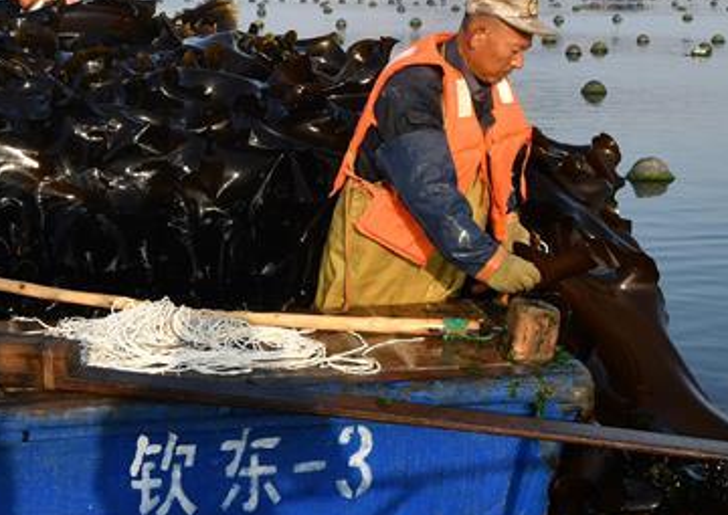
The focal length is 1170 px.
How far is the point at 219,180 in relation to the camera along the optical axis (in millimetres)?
6785

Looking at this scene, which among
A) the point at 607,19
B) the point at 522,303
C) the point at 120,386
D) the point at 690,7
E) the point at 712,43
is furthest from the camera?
the point at 690,7

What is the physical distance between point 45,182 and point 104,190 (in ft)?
1.11

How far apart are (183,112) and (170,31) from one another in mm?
2332

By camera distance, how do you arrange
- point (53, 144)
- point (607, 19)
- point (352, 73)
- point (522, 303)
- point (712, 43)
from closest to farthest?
point (522, 303) → point (53, 144) → point (352, 73) → point (712, 43) → point (607, 19)

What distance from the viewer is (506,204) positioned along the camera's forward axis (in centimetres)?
591

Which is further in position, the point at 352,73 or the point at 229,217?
the point at 352,73

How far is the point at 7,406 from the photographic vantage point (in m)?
4.46

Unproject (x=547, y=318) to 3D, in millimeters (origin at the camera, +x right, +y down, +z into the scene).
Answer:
(787, 268, 5318)

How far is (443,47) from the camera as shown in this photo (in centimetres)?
560

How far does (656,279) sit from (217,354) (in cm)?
266

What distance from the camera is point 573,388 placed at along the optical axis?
5.25 meters

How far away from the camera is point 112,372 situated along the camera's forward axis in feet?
15.0

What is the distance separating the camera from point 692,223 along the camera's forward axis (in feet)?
48.4

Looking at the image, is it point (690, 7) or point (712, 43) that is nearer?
point (712, 43)

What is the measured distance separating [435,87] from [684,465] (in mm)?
2463

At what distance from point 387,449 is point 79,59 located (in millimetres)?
3953

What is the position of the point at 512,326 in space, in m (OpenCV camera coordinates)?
(0.64, 0.31, 5.35)

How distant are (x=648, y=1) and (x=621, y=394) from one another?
258ft

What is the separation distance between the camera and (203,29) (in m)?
9.79

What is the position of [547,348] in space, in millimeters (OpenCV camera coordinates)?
(792, 404, 5352)

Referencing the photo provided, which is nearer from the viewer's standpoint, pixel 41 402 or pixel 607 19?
pixel 41 402

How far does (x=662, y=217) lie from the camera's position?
15.1 metres
